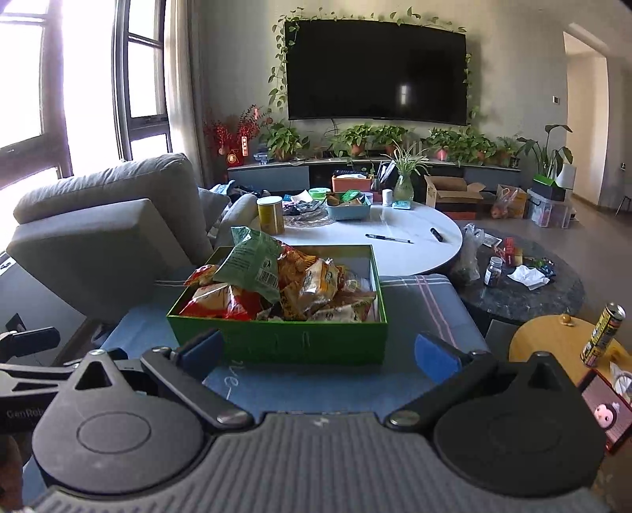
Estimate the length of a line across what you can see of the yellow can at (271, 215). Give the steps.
Actual span ≈ 7.3 cm
Opposite edges: (258, 217), (283, 214)
Apparent span = √((283 - 258)² + (217 - 214)²) = 25 px
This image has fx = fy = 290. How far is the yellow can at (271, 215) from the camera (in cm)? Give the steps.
Depth = focal length · actual span / apparent span = 290 · 7.3 / 25 = 84.7 cm
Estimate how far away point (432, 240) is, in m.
0.783
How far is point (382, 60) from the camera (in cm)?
176.6
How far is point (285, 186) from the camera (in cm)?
206.9
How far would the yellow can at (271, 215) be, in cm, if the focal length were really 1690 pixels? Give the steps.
Depth = focal length · actual span / apparent span = 1690 · 7.3 / 25 = 493.5 cm
